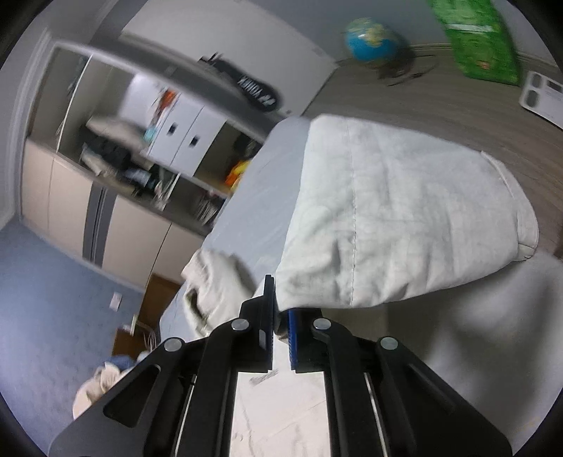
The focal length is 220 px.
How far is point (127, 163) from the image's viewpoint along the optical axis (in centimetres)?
131.2

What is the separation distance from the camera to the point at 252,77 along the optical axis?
1.508m

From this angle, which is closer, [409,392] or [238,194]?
[409,392]

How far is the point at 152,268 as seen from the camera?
1717mm

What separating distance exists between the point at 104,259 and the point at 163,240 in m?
0.762

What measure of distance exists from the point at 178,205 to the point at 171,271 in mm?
612

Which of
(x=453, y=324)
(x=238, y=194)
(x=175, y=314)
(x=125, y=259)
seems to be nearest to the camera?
(x=453, y=324)

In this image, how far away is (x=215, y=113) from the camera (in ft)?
4.156

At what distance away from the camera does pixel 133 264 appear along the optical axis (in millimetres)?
1663

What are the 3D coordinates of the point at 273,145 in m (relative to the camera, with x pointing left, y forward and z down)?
(0.028, 0.791, -0.324)

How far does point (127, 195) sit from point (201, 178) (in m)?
0.633

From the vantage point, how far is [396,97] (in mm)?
848

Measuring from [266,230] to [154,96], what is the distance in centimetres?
166.6

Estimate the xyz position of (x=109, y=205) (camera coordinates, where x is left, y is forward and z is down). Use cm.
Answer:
(137.8, 133.4, -19.4)

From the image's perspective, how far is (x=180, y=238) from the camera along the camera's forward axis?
162.7 cm

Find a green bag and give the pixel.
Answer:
[474, 39]

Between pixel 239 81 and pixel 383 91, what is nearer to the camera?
pixel 383 91

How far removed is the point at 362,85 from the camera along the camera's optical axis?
3.794ft
